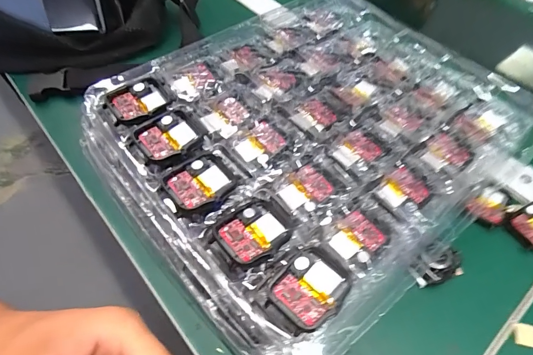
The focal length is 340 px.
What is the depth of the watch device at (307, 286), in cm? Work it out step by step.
Edge pixels: (336, 260), (282, 315)
Physical span ≈ 4.5 cm
Span in pixels = √((336 - 282)² + (315 - 260)²) = 77 px
Depth = focal length × physical span / span in pixels = 340 × 4.5 / 77 = 19.9 cm
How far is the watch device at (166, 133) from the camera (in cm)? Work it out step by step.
Edge pixels: (142, 150), (189, 123)
Physical span ≈ 4.0 cm
Span in pixels = √((189 - 142)² + (150 - 123)²) = 54 px
Depth = focal length × physical span / span in pixels = 340 × 4.0 / 54 = 25.2 cm
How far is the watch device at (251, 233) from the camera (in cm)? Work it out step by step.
Edge pixels: (226, 253), (282, 209)
Physical span ≈ 4.5 cm
Span in pixels = √((282 - 226)² + (253 - 209)²) = 71 px
Depth = focal length × physical span / span in pixels = 340 × 4.5 / 71 = 21.5 cm
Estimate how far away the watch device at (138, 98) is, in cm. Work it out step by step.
Edge pixels: (112, 113), (164, 90)
Physical span ≈ 4.5 cm
Span in pixels = √((164 - 112)² + (113 - 90)²) = 57 px
Depth = focal length × physical span / span in pixels = 340 × 4.5 / 57 = 26.8 cm
